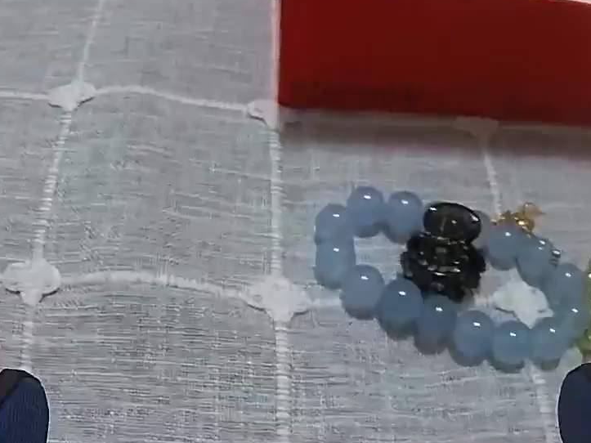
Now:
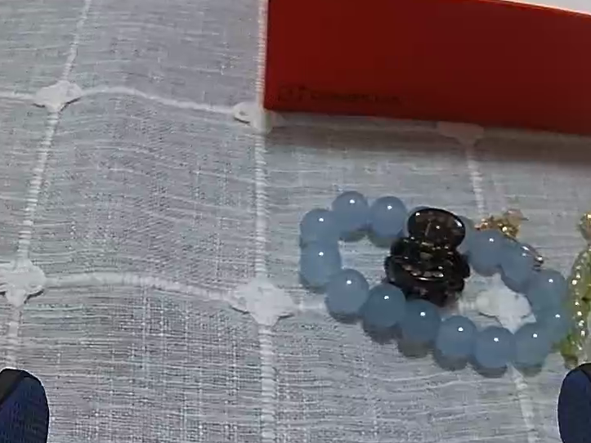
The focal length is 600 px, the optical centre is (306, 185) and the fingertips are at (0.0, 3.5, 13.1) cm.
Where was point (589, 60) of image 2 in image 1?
out of view
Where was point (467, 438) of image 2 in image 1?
[484, 434]
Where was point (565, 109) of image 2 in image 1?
[581, 101]
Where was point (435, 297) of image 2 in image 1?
[451, 292]
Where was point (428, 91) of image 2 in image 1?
[444, 86]
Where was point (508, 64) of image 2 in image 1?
[524, 57]
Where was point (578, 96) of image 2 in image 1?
out of view
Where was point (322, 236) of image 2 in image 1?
[338, 232]
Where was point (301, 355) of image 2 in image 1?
[316, 351]
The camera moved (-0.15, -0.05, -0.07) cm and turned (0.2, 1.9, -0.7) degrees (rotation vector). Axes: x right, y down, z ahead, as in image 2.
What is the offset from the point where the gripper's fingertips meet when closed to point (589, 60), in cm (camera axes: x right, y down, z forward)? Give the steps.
Match in image 1: out of view, so can't triangulate
Depth ≈ 18.2 cm
Right of the camera ≈ 9.5 cm
Down from the camera ≈ -4.2 cm
From the fingertips = (right, down, depth) − fingertips = (9.5, -4.2, 18.2) − (0.0, 3.5, 13.1) = (9.5, -7.7, 5.1) cm
Between the fingers? no
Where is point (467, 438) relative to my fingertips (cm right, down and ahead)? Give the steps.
Match in image 1: (484, 434)
Lens distortion: too large to triangulate
Depth ≈ 14.3 cm
Right of the camera ≈ 4.2 cm
Down from the camera ≈ 6.6 cm
From the fingertips = (right, down, depth) − fingertips = (4.2, 6.6, 14.3) − (0.0, 3.5, 13.1) = (4.2, 3.1, 1.2) cm
Between the fingers? no
